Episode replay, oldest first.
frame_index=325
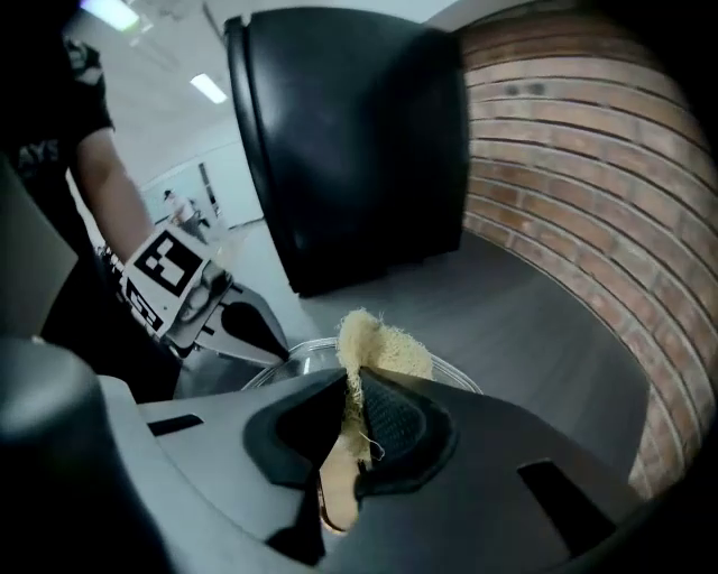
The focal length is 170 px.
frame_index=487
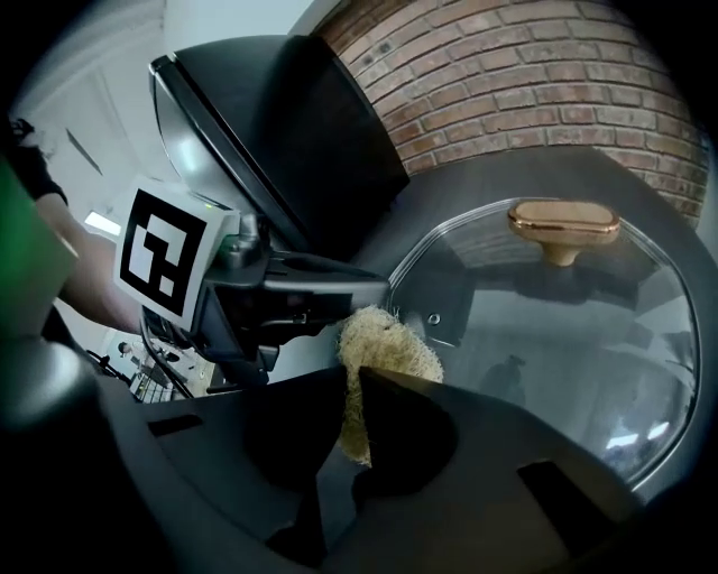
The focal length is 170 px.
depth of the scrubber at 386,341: 0.110 m
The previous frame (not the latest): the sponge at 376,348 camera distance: 0.110 m
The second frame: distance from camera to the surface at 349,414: 0.097 m
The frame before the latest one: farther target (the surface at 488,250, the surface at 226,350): the surface at 488,250
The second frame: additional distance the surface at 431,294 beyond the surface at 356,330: 0.047 m
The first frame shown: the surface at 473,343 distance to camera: 0.203 m
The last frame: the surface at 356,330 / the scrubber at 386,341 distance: 0.022 m
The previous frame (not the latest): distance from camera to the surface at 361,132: 0.190 m
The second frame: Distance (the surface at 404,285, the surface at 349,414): 0.139 m
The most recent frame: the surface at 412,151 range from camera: 0.504 m
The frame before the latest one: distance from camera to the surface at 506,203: 0.359 m
